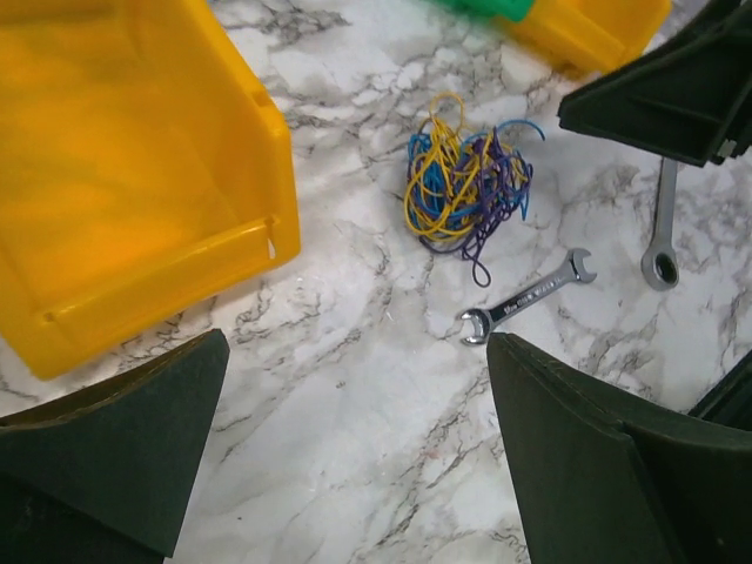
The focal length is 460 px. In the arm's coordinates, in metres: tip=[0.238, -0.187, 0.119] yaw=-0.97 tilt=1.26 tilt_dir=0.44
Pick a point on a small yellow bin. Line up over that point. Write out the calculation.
Small yellow bin: pixel (585, 34)
Going straight down, the gripper lands at: (279, 386)
Offset right in the image ≈ 0.231 m
Offset up in the image ≈ 0.301 m
Image right, in the arm's axes = (cos(yaw), sin(yaw)) = (cos(-0.97), sin(-0.97)) = (0.565, -0.825)
Image up, in the arm's axes = (-sin(yaw), cos(yaw)) = (0.825, 0.565)
Move = offset right × image right + offset up × image up = 0.231 × (0.565, -0.825) + 0.301 × (0.825, 0.565) = (0.379, -0.021) m
Goal = tip + move = (0.238, -0.187) + (0.379, -0.021) = (0.617, -0.208) m
Length of the move = √(0.379² + (-0.021)²) = 0.380 m
Lined up already (within 0.02 m)? 0.380 ≥ 0.02, so no
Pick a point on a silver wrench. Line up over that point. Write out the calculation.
Silver wrench: pixel (572, 270)
Going straight down, the gripper lands at: (279, 386)
Offset right in the image ≈ 0.222 m
Offset up in the image ≈ 0.099 m
Image right, in the arm's axes = (cos(yaw), sin(yaw)) = (cos(-0.97), sin(-0.97)) = (0.565, -0.825)
Image up, in the arm's axes = (-sin(yaw), cos(yaw)) = (0.825, 0.565)
Move = offset right × image right + offset up × image up = 0.222 × (0.565, -0.825) + 0.099 × (0.825, 0.565) = (0.207, -0.127) m
Goal = tip + move = (0.238, -0.187) + (0.207, -0.127) = (0.445, -0.314) m
Length of the move = √(0.207² + (-0.127)²) = 0.243 m
Lined up already (within 0.02 m)? 0.243 ≥ 0.02, so no
